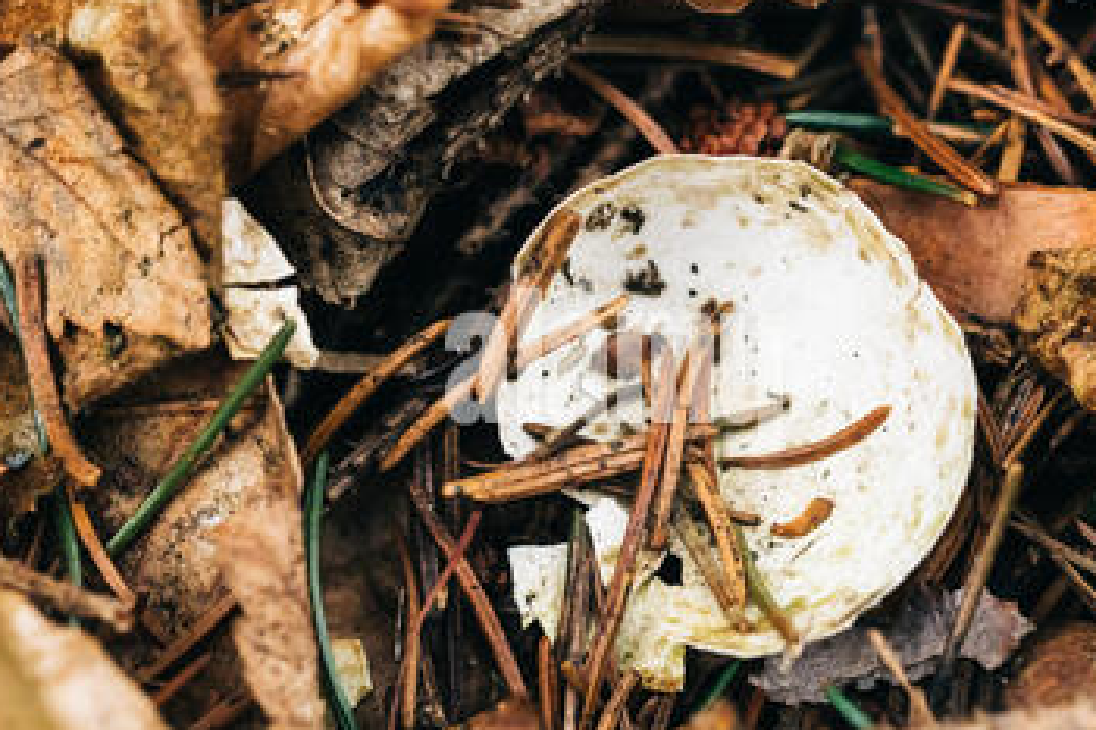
[INFO] the broken white egg near (771, 352) width, estimated (centimeters): 2.4
[INFO] direct distance the brown pine needle near (630, 540)–the broken white egg near (771, 352) (centimeters): 1.3
[INFO] depth to the brown pine needle near (630, 540) (centimeters): 7.7
